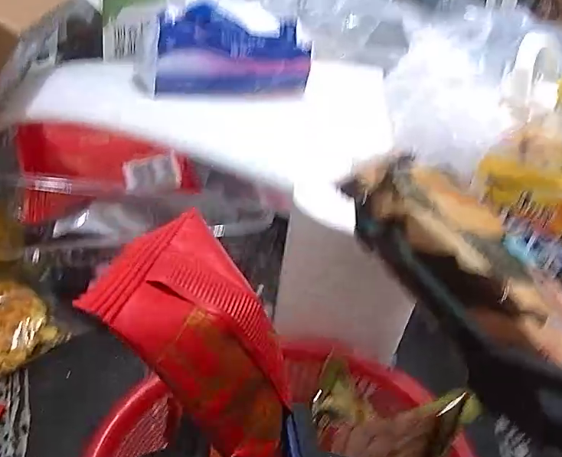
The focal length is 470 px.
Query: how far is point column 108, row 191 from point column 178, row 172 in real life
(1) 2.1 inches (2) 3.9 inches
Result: 1
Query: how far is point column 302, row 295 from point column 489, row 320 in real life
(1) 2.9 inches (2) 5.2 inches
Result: 2
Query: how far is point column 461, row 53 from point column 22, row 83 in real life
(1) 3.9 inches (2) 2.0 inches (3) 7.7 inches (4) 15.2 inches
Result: 4
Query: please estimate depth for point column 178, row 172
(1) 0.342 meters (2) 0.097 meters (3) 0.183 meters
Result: 1
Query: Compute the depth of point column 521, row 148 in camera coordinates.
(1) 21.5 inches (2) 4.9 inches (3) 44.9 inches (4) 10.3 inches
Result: 4
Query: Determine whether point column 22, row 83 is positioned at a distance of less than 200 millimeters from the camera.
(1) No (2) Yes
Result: 1
